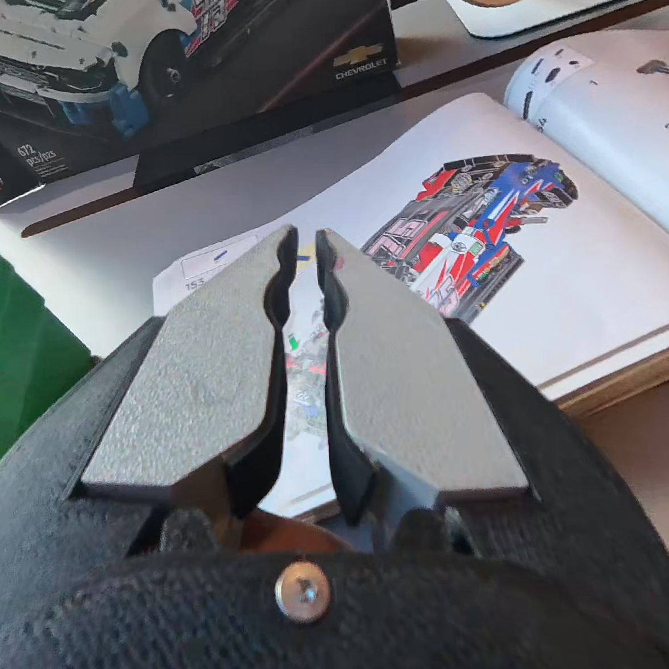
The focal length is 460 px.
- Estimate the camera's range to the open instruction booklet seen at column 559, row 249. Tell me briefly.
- About 198 mm.
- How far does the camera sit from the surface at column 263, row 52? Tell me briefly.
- Maybe 358 mm.
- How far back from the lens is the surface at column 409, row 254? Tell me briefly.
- Close to 237 mm.
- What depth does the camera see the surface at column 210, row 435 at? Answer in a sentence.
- The camera is 73 mm from the surface at column 210, row 435.
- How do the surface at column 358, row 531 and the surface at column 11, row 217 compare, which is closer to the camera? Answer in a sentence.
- The surface at column 358, row 531 is closest.
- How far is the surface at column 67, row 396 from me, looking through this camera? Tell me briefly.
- 78 mm from the camera.
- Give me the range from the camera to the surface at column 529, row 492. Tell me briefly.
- Estimated at 69 mm.
